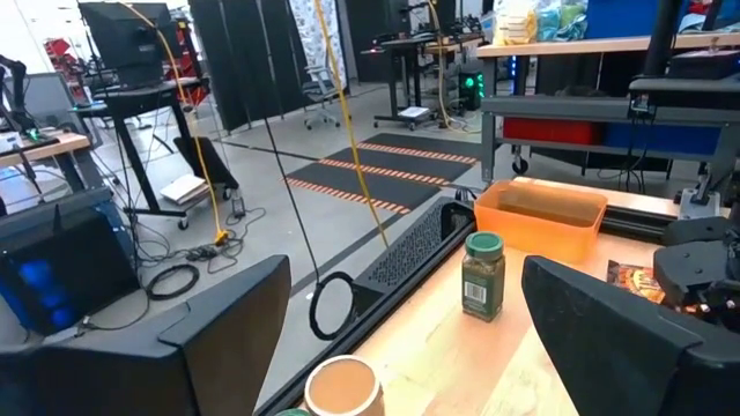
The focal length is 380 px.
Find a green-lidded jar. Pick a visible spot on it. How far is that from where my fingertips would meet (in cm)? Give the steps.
Where the fingertips would meet: pixel (407, 277), depth ≈ 11.0 cm
Green-lidded jar: pixel (483, 264), depth ≈ 44.5 cm
Ahead = object depth − fingertip depth = 44.5 − 11.0 = 33.5 cm
Right of the fingertips ≈ 12.2 cm
Down from the fingertips ≈ 4.3 cm
Total distance = √(ahead² + right² + down²) = √(33.5² + 12.2² + 4.3²) = 35.9 cm
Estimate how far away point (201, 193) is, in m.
2.945
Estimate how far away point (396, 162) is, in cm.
352.4
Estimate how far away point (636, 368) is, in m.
0.067
